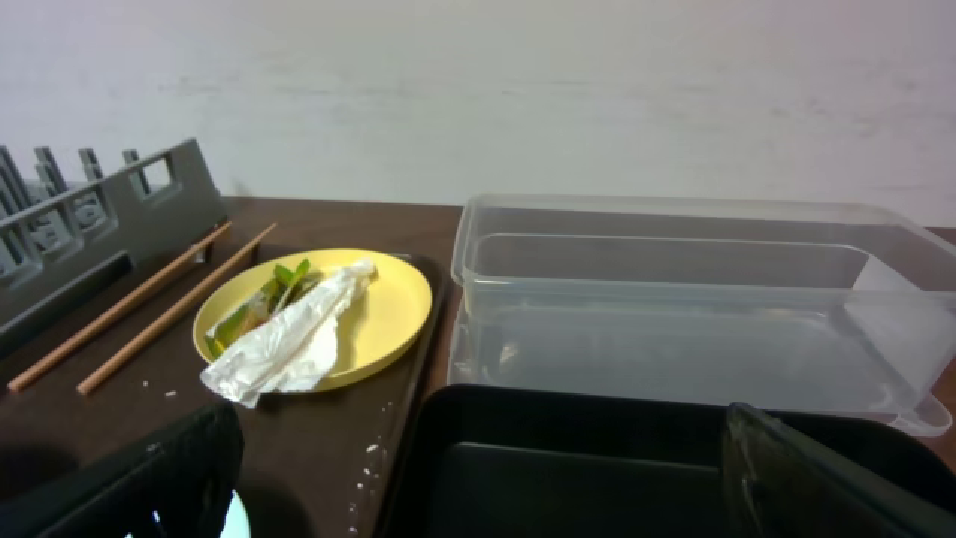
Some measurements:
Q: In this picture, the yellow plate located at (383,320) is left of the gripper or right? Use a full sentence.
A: Horizontally, the yellow plate is offset from the gripper to the left.
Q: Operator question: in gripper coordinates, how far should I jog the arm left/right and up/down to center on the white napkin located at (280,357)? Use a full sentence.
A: The alignment correction needed for the white napkin located at (280,357) in the gripper frame is 13.0 centimetres left and 11.7 centimetres down.
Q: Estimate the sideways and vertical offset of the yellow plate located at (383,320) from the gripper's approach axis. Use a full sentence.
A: Aligning the claw with the yellow plate located at (383,320) in the gripper's own frame takes 7.6 centimetres left and 13.4 centimetres down.
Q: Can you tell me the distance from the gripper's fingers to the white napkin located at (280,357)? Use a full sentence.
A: Distance from the claw tips to the white napkin is estimated at 26.2 centimetres.
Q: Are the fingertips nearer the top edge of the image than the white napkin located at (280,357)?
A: No.
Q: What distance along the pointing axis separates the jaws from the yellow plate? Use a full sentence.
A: Along where the gripper points, the separation between its tips and the yellow plate is 27.1 centimetres.
